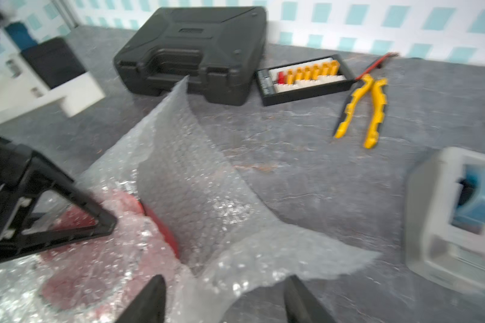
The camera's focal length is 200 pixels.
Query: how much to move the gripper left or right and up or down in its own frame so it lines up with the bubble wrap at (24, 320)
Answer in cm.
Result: Shift 15.0 cm left and 6.9 cm down.
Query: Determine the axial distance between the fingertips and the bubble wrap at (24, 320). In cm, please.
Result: Close to 2.6 cm.
